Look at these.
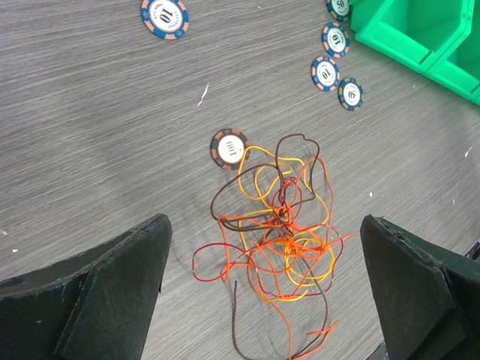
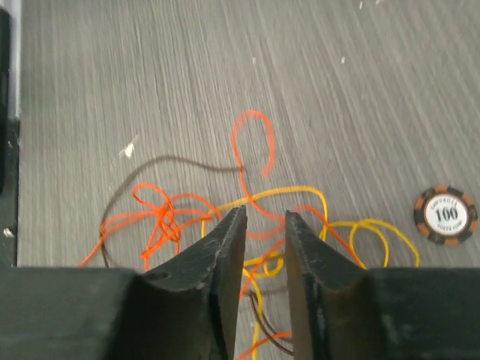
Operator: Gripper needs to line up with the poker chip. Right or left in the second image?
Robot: right
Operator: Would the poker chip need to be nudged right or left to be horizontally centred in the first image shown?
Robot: right
